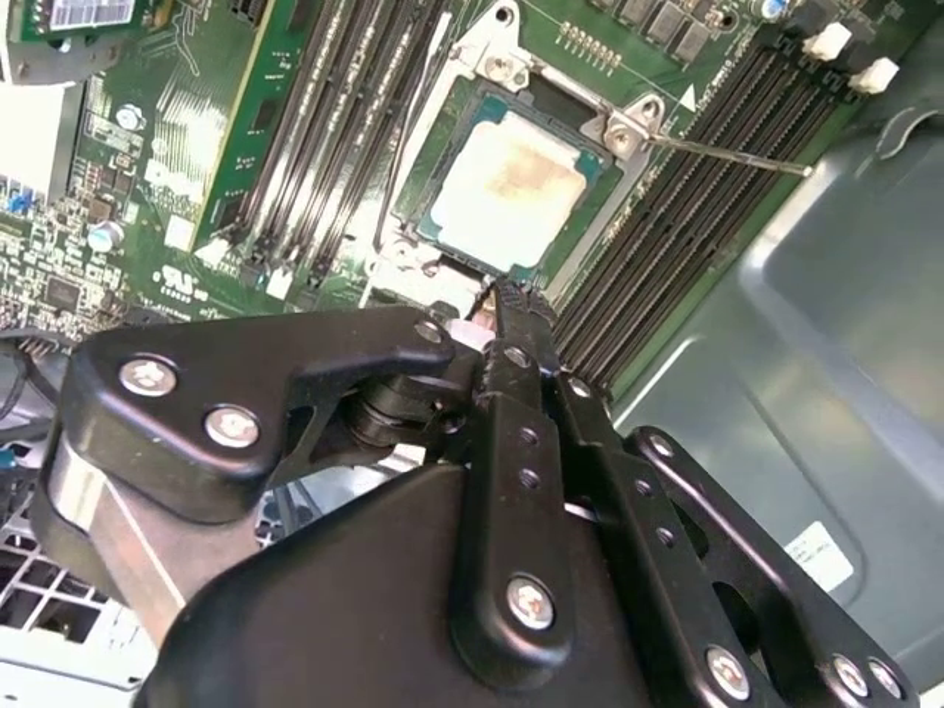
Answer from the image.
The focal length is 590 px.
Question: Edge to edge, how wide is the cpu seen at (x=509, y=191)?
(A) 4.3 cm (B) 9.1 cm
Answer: A

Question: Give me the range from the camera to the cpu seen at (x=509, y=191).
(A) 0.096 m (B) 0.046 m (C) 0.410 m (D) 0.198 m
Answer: D

